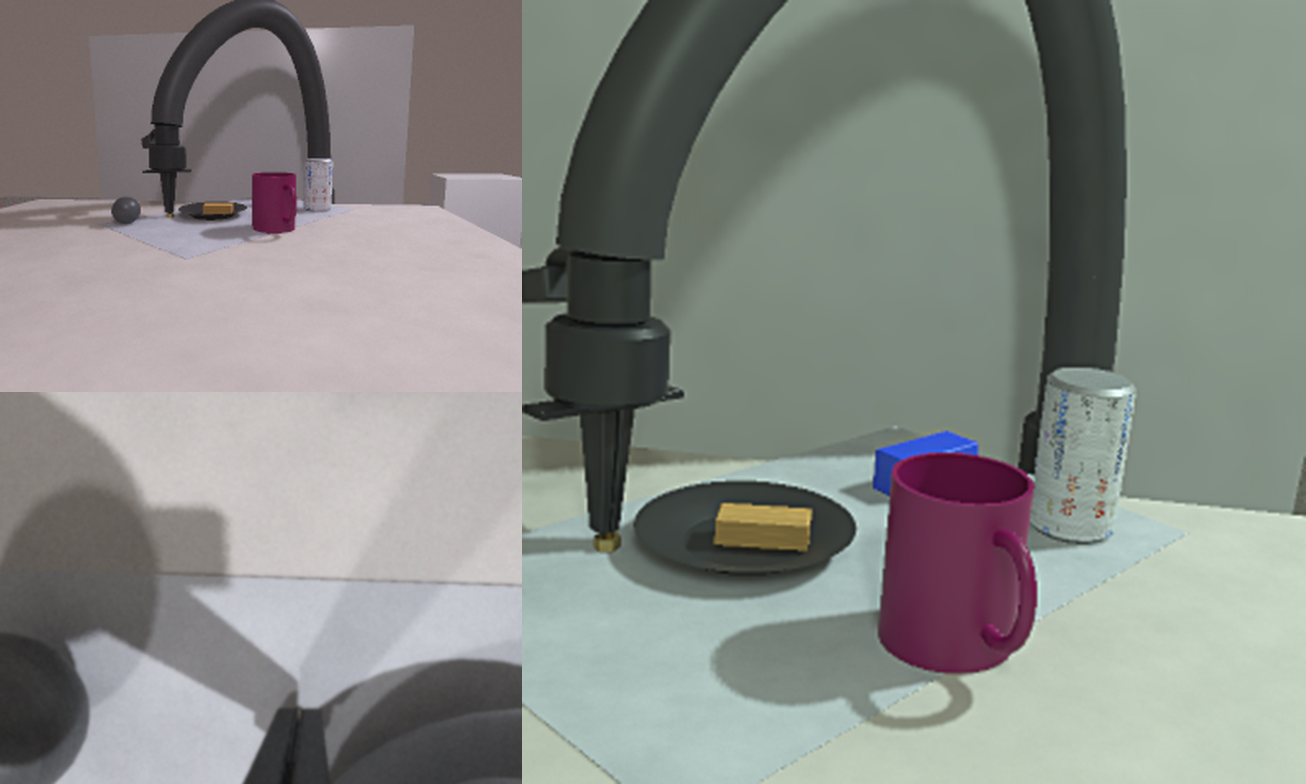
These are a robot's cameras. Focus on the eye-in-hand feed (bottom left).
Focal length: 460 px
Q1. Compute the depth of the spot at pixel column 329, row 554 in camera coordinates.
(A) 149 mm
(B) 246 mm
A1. (A) 149 mm

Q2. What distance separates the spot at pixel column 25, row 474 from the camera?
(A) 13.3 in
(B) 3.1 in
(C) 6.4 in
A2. (C) 6.4 in

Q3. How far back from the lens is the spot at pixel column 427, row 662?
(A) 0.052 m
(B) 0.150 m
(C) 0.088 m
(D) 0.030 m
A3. (B) 0.150 m

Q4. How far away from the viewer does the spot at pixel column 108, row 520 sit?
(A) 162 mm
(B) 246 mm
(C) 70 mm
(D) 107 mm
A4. (A) 162 mm

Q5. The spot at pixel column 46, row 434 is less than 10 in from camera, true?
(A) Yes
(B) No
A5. (A) Yes

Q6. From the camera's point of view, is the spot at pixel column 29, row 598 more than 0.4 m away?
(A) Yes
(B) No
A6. (B) No

